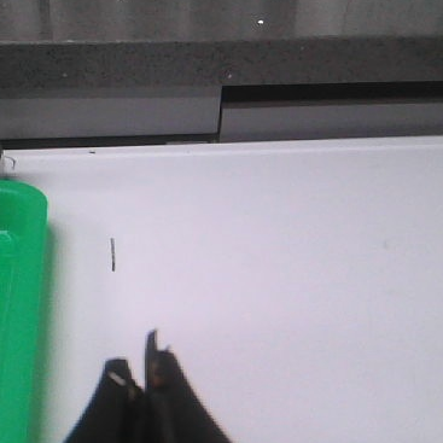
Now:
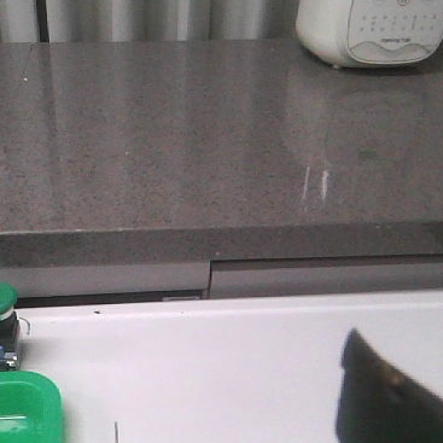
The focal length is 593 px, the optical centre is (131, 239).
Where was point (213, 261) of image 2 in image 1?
[224, 89]
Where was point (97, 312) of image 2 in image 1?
[92, 152]
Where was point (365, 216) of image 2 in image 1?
[400, 33]
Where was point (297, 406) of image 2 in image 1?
[322, 225]
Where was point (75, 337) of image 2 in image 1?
[66, 170]
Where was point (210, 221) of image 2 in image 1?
[222, 36]
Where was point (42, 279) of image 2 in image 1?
[30, 111]
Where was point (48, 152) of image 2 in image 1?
out of view
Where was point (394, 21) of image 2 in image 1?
out of view
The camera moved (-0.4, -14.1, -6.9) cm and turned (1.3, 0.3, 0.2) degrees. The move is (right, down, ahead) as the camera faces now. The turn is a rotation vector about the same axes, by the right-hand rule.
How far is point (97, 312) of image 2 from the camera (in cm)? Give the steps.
Same point in image 1: (92, 152)
Lens distortion: small
With the camera's turn undone = (92, 152) rotated by (-1.3, -0.3, -0.2) degrees = (89, 166)
Parallax in y = 166 - 312 = -146 px
Pixels from centre = 166 - 239 = -73 px
Depth = (focal length * move down - pixels from centre * move ahead) / parallax = (593 * (-14.1) - (-73) * (-6.9)) / (-146) = (-8361.3 - 503.7) / (-146) = -8865 / (-146) = 60.7 cm
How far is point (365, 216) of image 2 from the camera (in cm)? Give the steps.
Same point in image 1: (400, 33)
Lens distortion: small
With the camera's turn undone = (400, 33) rotated by (-1.3, -0.3, -0.2) degrees = (394, 48)
Parallax in y = 48 - 216 = -168 px
Pixels from centre = 48 - 239 = -191 px
Depth = (focal length * move down - pixels from centre * move ahead) / parallax = (593 * (-14.1) - (-191) * (-6.9)) / (-168) = (-8361.3 - 1317.9) / (-168) = -9679.2 / (-168) = 57.6 cm
